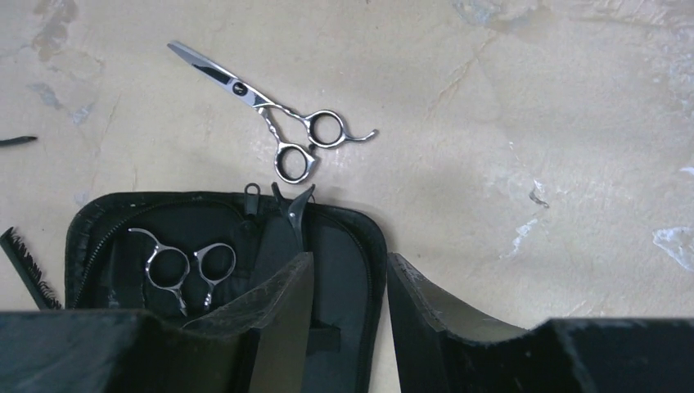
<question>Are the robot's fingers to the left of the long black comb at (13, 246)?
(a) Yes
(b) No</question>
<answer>b</answer>
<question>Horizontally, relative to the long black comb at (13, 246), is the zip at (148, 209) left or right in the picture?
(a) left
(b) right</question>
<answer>b</answer>
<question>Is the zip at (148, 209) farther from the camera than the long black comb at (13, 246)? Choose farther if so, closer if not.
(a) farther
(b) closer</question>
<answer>b</answer>
